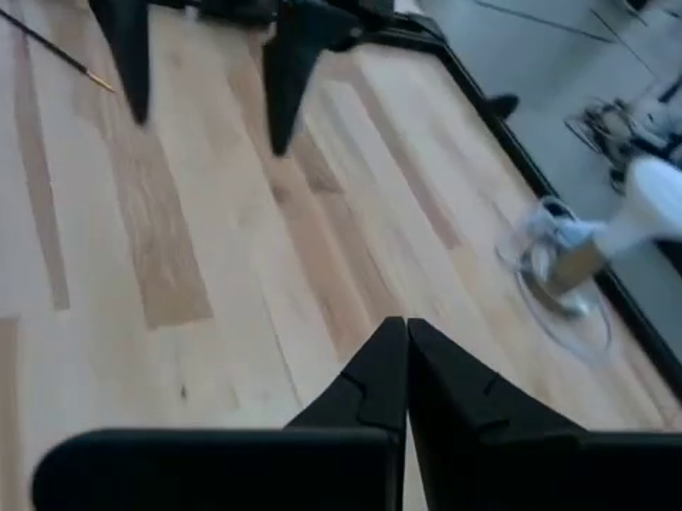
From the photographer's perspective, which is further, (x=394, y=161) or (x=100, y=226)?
(x=394, y=161)

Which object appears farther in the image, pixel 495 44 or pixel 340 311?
pixel 495 44

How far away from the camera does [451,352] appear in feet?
0.276

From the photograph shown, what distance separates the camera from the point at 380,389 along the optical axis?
69mm

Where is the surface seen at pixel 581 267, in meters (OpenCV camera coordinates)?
(0.269, 0.014, 0.500)

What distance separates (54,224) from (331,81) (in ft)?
1.263

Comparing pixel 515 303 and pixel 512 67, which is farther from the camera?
pixel 512 67

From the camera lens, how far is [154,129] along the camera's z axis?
43.6 centimetres

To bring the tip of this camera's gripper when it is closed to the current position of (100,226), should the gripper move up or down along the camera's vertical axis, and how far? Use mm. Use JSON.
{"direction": "up", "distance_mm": 41}

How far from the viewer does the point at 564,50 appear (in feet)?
13.270

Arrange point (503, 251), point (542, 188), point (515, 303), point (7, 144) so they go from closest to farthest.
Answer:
point (7, 144)
point (515, 303)
point (503, 251)
point (542, 188)

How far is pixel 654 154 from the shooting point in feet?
10.063

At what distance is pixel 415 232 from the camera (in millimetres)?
502

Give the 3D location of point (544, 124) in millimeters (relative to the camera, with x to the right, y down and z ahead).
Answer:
(1345, -867, 2972)

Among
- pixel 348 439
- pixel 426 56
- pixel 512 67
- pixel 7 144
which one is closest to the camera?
pixel 348 439

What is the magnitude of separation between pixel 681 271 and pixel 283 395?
299.2 cm

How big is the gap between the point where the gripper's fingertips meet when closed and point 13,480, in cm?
26.2

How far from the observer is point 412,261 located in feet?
1.554

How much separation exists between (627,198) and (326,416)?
0.485 m

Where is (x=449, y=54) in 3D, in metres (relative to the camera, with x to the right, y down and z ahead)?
(0.184, -0.339, 0.770)

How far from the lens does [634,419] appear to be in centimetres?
47.3

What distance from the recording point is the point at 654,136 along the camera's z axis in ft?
10.124

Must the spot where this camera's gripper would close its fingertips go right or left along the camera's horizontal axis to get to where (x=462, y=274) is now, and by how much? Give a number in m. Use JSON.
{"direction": "right", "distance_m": 0.116}

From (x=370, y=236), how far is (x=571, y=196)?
2.490m

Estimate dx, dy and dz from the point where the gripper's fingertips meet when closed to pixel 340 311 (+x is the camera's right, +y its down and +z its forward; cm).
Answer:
(-1.6, 3.0, 29.4)

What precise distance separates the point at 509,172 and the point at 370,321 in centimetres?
37.8

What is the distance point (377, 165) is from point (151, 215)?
10.38 inches
